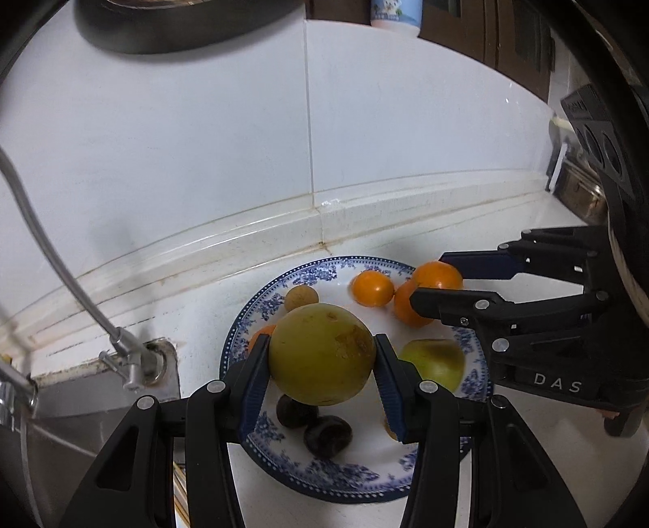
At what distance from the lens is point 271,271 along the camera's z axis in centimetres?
26.3

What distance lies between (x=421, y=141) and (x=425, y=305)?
232mm

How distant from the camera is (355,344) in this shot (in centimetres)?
9.2

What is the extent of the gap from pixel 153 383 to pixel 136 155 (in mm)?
207

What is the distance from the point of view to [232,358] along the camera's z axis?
177 mm

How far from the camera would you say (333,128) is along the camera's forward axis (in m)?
0.213

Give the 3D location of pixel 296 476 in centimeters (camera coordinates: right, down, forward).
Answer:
(-1.6, 12.3, 11.6)

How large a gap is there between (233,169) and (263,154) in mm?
30

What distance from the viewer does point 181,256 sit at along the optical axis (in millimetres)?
222

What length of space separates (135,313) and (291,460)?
0.740 ft

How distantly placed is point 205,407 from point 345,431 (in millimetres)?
102

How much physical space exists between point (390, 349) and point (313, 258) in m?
0.187

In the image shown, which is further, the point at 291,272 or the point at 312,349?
the point at 291,272

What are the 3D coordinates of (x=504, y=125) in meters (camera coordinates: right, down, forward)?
(0.313, -0.257, 0.284)

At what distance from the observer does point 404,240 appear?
0.294 m

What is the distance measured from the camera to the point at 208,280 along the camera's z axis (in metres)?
0.250

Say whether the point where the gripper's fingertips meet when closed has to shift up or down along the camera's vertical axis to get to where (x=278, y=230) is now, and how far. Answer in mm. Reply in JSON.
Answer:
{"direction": "up", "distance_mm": 81}

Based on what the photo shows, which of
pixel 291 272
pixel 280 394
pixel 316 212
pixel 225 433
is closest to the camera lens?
pixel 225 433

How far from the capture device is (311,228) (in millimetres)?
267

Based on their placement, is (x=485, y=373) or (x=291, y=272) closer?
(x=485, y=373)

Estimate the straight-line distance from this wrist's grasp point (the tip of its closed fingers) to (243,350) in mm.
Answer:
85

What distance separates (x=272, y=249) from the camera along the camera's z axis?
26.4 centimetres

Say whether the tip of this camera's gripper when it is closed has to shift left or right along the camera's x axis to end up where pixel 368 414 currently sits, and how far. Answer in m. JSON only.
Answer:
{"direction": "right", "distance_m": 0.033}

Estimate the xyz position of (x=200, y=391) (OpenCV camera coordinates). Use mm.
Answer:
(-40, 38, 69)

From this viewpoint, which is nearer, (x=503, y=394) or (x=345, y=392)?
(x=345, y=392)

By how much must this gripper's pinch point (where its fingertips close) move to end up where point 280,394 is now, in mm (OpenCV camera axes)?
(-30, 50, 33)

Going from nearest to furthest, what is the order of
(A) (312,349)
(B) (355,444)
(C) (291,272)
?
1. (A) (312,349)
2. (B) (355,444)
3. (C) (291,272)
